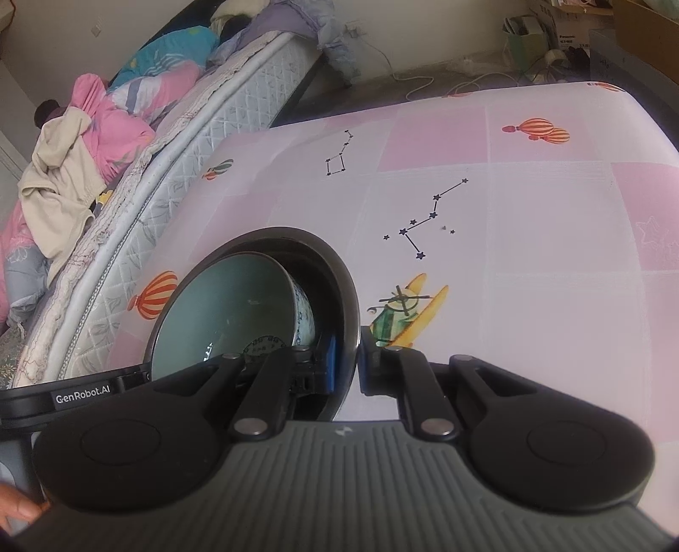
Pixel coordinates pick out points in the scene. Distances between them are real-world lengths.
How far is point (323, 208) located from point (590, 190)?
8.60 inches

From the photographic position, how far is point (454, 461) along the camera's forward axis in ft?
0.15

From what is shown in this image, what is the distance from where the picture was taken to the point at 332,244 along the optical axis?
0.805 ft

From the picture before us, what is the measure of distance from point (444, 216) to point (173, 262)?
0.978 feet

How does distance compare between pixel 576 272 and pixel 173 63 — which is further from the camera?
pixel 173 63

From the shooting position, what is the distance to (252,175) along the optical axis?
370 mm

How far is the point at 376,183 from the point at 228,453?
0.805 feet

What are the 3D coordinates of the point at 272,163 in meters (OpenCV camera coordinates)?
(-0.085, -0.117, 0.367)

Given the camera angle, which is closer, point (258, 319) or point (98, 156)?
point (258, 319)

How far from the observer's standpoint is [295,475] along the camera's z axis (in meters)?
0.04

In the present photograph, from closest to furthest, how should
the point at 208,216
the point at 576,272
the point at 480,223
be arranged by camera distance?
the point at 576,272
the point at 480,223
the point at 208,216

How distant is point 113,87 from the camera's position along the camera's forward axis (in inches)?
44.56

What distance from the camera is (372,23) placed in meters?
1.22

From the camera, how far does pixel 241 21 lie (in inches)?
43.90

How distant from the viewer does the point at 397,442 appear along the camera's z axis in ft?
0.17

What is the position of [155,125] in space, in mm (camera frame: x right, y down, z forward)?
(-627, -450, 859)

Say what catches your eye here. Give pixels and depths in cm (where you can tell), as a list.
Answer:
- blue pillow [170,47]: 102.0 cm
- white cable [429,78]
- cream garment [60,183]
- pink-and-white checked tablecloth [531,238]: 17.4 cm
- green-and-yellow aeroplane [403,314]: 18.6 cm

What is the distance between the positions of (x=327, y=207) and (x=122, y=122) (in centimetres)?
87.9
